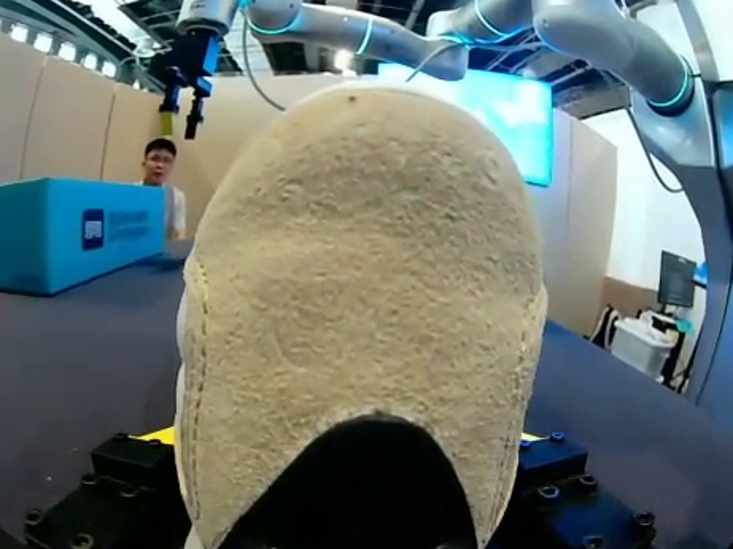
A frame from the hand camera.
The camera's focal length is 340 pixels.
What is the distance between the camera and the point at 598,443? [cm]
14

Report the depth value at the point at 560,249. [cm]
223

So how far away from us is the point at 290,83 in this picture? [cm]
214

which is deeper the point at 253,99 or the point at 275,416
point at 253,99

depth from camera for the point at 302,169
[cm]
5

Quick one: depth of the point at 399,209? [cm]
5

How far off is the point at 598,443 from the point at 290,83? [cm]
259

